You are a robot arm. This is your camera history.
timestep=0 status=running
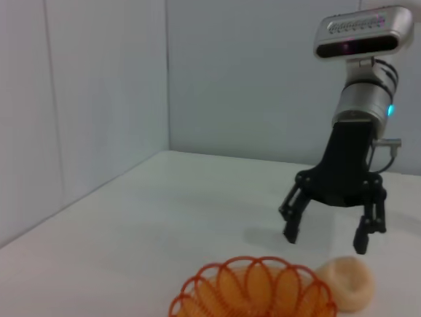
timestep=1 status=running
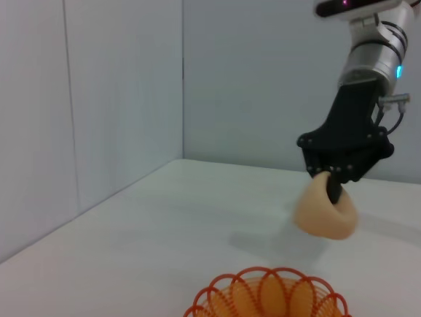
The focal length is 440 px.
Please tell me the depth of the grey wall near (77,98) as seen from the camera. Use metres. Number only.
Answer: 0.654
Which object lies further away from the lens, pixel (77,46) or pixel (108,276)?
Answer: pixel (77,46)
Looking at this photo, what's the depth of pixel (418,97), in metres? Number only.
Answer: 0.838
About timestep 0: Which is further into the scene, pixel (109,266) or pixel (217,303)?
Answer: pixel (109,266)
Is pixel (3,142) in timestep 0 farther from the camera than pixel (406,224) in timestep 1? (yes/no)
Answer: no
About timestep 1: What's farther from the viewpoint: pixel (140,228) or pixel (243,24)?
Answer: pixel (243,24)
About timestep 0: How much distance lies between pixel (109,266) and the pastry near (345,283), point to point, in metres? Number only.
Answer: 0.275
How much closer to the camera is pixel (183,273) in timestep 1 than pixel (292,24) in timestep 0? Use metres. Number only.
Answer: 0.334
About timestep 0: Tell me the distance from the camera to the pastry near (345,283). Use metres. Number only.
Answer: 0.459
